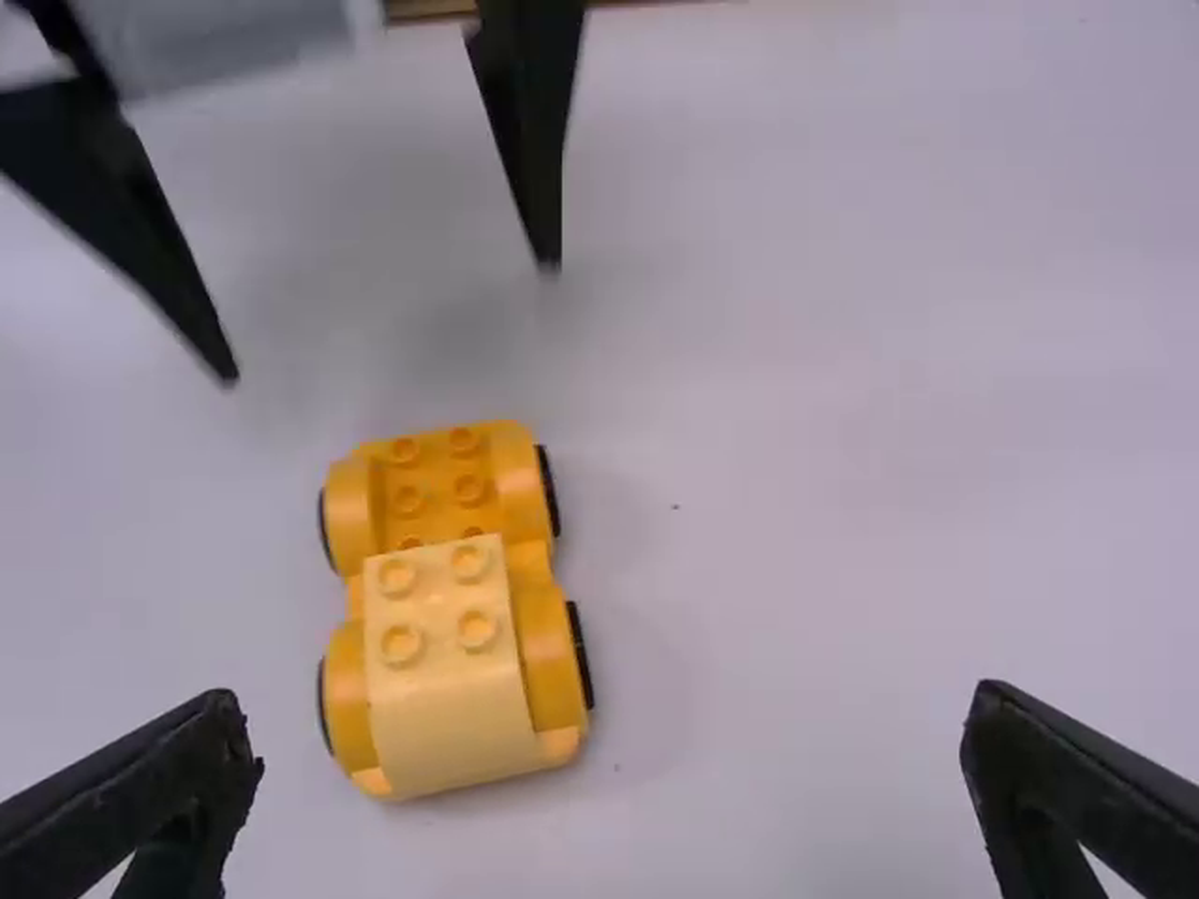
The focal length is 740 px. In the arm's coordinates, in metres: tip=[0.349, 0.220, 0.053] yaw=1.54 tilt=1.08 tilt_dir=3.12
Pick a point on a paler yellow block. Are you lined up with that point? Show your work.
Paler yellow block: at (448, 677)
Going straight down, the gripper lands at: (611, 840)
Error right in the picture ≈ -0.033 m
Error up in the picture ≈ 0.025 m
Picture right, in the arm's axes = (cos(yaw), sin(yaw)) = (cos(1.54), sin(1.54)) = (0.031, 1.000)
Picture up, in the arm's axes = (-sin(yaw), cos(yaw)) = (-1.000, 0.031)
Move = error right × picture right + error up × picture up = -0.033 × (0.031, 1.000) + 0.025 × (-1.000, 0.031) = (-0.026, -0.032) m
Goal = tip + move = (0.349, 0.220) + (-0.026, -0.032) = (0.323, 0.188) m
Distance to move = √((-0.026)² + (-0.032)²) = 0.041 m
Lined up (within 0.02 m)? 0.041 ≥ 0.02, so no
